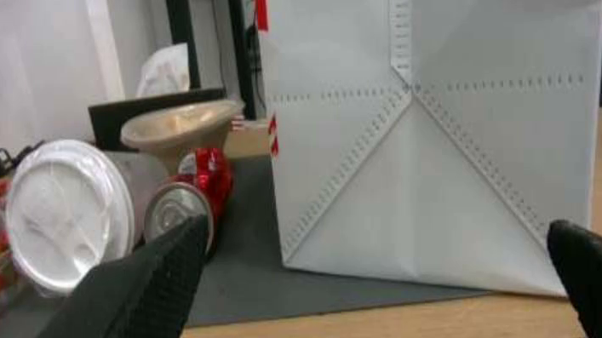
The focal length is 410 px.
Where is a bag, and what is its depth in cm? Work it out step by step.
Pixel: (432, 31)
Endpoints: (265, 85), (597, 99)
Size in pixels = sqrt((597 - 265)^2 + (99 - 85)^2) = 332 px
Actual size: about 18.5 cm
Distance from the camera = focal length * actual size / size in pixels = 410 * 18.5 / 332 = 22.8 cm
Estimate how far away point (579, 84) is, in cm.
19.9
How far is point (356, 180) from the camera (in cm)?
25.7
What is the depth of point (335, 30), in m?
0.24
